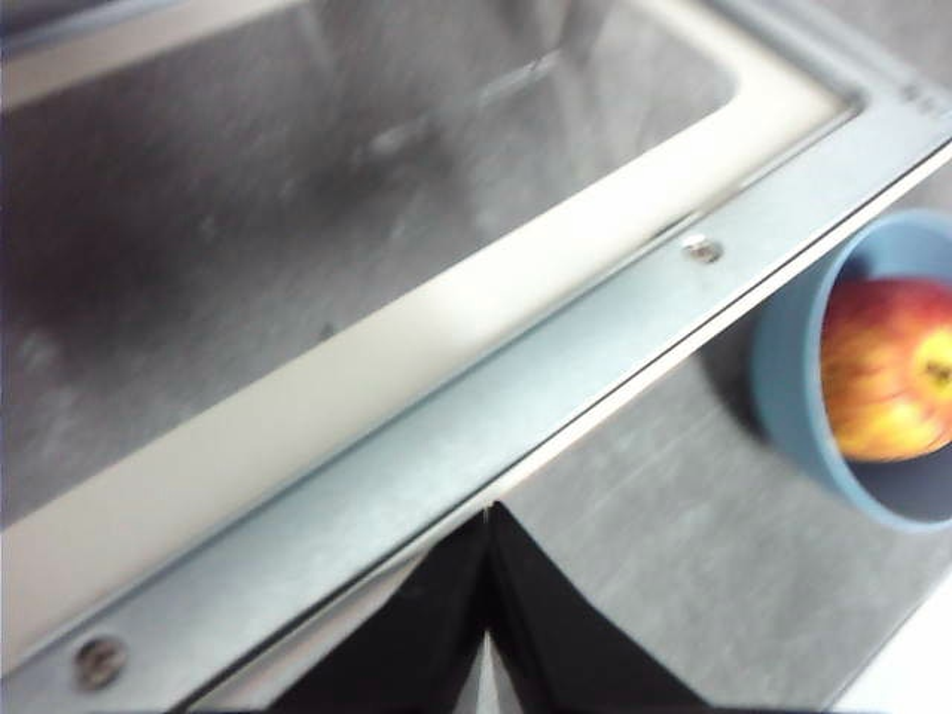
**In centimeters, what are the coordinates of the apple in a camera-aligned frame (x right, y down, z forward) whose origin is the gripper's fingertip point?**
(14.4, -4.0, 12.2)

